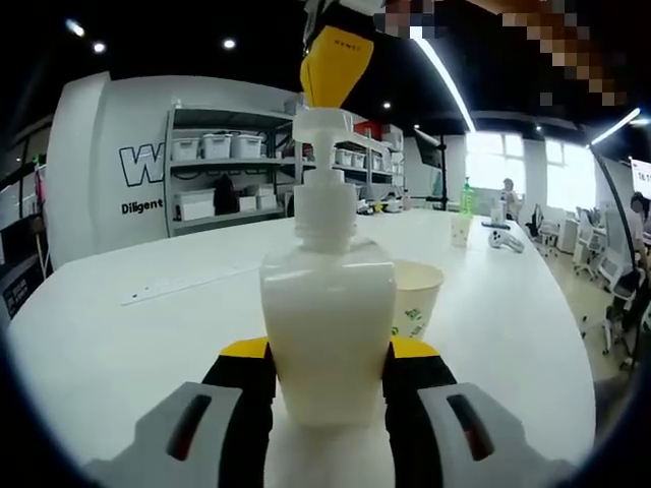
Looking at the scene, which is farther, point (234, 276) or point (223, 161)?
point (223, 161)

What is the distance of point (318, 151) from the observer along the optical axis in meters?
0.090

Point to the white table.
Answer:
[132,325]

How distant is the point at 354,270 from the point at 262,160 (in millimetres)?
2497

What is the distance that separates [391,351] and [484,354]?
165mm

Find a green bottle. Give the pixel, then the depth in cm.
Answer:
[467,195], 112.7 cm

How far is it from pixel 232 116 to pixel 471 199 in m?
2.529

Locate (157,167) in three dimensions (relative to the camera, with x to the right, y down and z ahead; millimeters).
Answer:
(-2129, -955, 1865)

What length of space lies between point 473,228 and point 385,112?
4.592m

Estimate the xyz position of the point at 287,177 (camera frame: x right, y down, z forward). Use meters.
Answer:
(-0.709, -1.105, 3.343)

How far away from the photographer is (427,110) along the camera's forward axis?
4.022 m

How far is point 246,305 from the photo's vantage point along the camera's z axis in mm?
291

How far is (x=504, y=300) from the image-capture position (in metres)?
0.259

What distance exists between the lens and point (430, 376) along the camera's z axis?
0.227ft

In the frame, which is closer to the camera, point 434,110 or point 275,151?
point 275,151

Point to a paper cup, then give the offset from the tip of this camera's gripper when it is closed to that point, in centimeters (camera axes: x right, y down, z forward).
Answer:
(418,295), offset (6.9, -1.3, 2.6)

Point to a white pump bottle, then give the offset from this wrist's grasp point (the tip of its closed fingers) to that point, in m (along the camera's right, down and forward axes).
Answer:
(328,305), offset (0.001, -0.028, -0.045)

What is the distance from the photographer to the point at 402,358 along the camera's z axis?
0.087 m

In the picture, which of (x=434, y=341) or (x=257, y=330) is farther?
(x=257, y=330)

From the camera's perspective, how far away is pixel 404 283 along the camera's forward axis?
0.634 feet

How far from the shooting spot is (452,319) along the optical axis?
238 mm
